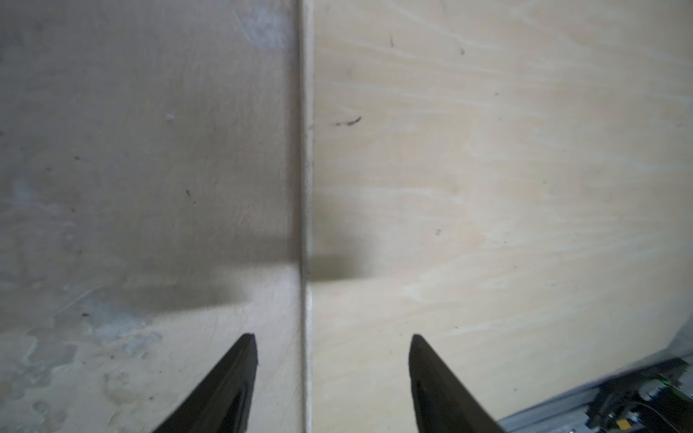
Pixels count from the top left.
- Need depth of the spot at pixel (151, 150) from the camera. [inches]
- The range from the camera to the spot at pixel (151, 150) is 3.3 inches.
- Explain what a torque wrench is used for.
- A torque wrench is used to tighten nuts and bolts to a specific torque.
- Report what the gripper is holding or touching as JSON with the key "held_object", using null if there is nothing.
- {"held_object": null}
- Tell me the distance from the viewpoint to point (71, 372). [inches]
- The distance from the camera to point (71, 372) is 4.0 inches.
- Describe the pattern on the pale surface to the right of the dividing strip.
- Light wood grain with small dark marks
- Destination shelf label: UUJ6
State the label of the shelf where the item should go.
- UUJ6
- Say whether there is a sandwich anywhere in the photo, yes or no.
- No, there isn't.
